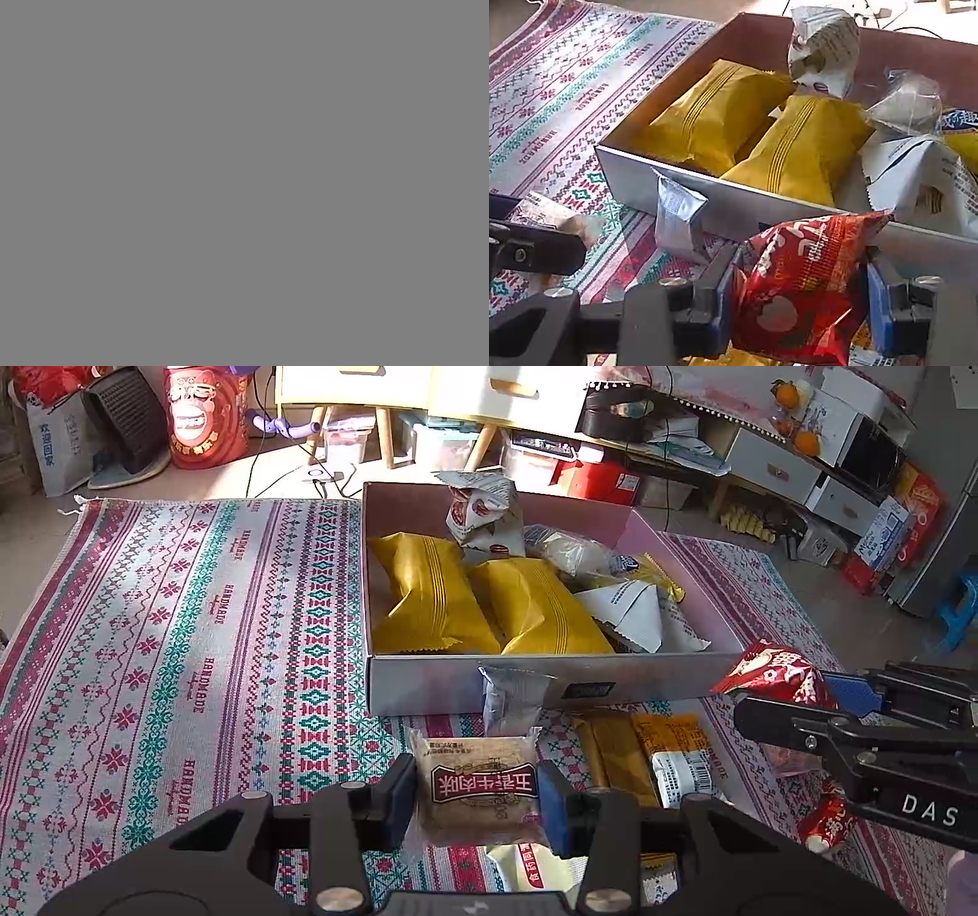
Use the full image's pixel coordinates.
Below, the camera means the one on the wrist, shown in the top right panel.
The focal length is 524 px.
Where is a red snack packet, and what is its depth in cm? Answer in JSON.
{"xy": [804, 293], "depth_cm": 12.0}
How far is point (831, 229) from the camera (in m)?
0.126
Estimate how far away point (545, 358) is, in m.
0.064
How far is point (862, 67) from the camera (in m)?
0.409
